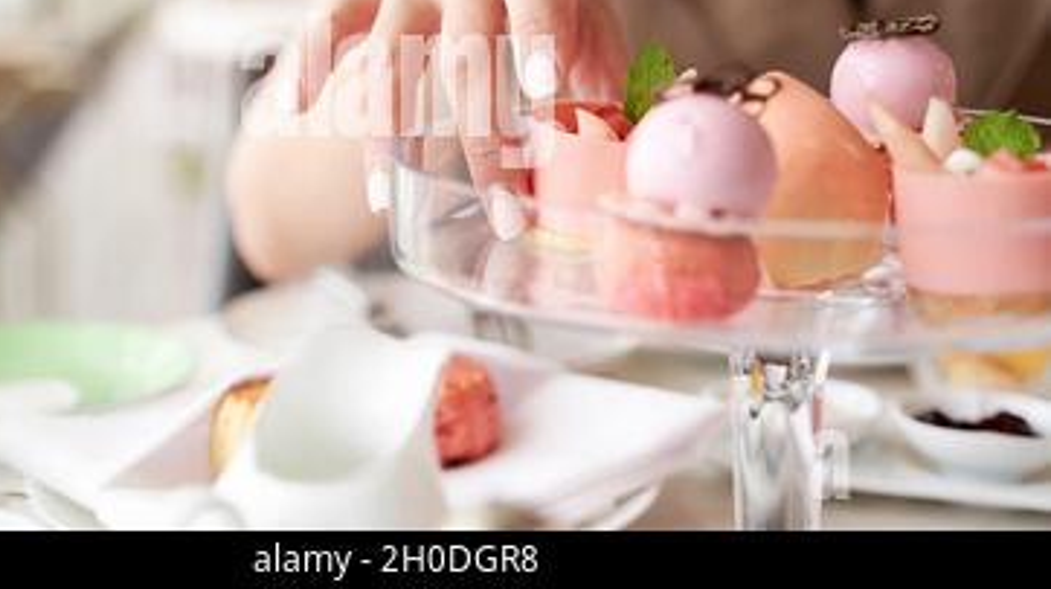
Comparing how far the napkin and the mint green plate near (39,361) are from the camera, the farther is the mint green plate.
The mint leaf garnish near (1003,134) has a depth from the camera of 774 mm.
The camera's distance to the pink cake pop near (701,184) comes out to 705 mm.
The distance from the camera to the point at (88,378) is 1033 mm.
